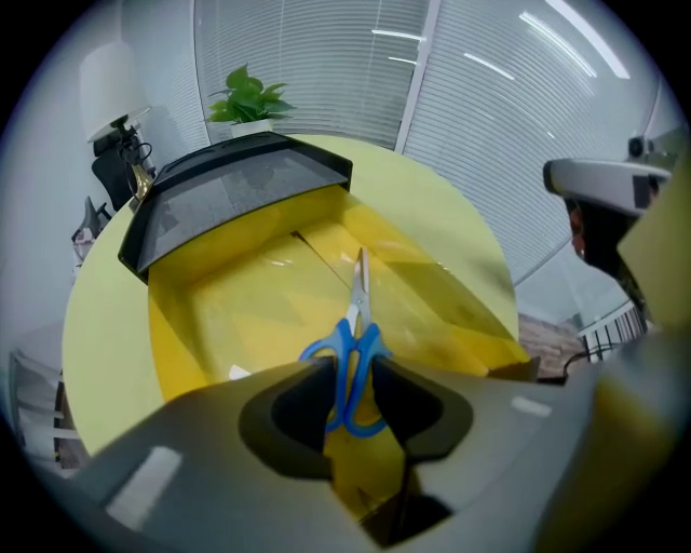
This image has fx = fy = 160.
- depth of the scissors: 13 cm
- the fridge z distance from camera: No fridge in view
